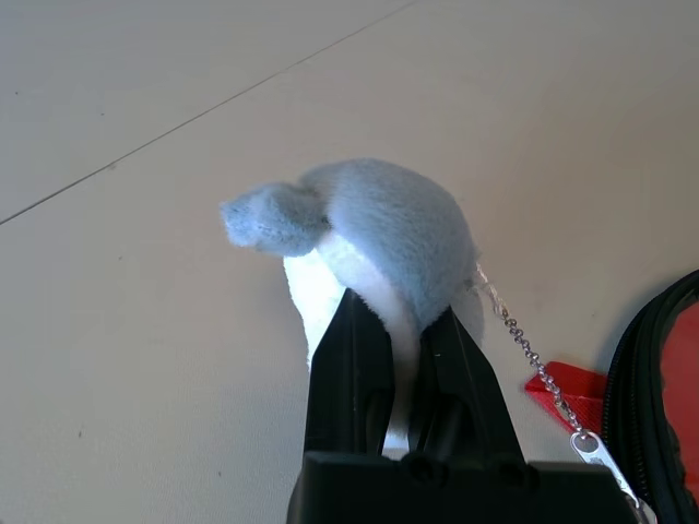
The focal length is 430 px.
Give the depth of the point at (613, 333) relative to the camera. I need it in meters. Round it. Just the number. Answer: 0.19
